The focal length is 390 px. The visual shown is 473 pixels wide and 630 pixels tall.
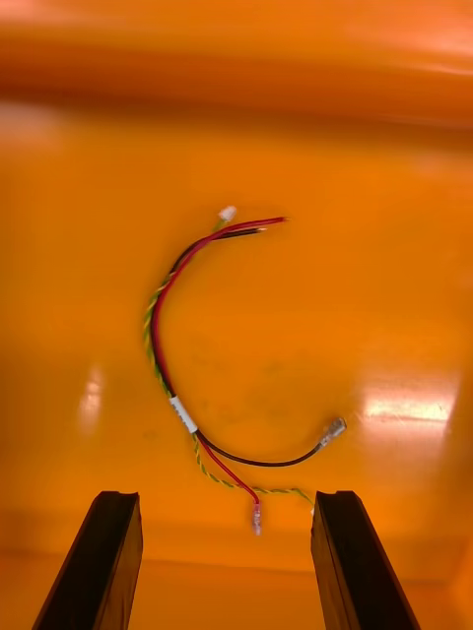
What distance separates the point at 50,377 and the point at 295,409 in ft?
0.40

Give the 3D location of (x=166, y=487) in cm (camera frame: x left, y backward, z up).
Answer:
(3.5, -22.0, -9.9)

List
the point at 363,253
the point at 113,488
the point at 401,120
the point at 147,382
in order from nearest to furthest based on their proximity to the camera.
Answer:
the point at 401,120 → the point at 363,253 → the point at 147,382 → the point at 113,488

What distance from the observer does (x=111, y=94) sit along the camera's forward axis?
13.8 cm

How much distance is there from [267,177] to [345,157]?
3.0cm

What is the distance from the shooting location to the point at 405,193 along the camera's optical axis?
0.15 m

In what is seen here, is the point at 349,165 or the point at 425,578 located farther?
the point at 425,578

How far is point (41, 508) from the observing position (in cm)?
22.9

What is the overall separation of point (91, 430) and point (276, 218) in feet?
0.47

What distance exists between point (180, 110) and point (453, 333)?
0.15 meters

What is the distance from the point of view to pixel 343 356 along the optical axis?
183 millimetres

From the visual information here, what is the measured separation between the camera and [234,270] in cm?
16.6

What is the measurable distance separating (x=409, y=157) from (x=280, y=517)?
0.20m

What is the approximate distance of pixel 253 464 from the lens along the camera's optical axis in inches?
8.30

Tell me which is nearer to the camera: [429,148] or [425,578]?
[429,148]

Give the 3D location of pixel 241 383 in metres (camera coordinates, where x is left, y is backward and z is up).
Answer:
(-0.007, -0.190, -0.034)

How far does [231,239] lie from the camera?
0.16 meters

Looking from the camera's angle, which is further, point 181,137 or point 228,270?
point 228,270

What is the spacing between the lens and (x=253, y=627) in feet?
0.74

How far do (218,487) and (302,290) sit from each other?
126mm

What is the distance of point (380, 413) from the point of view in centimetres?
19.7

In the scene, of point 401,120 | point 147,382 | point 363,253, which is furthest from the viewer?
point 147,382

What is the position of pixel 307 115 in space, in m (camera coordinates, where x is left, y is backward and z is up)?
(-0.029, -0.140, 0.072)
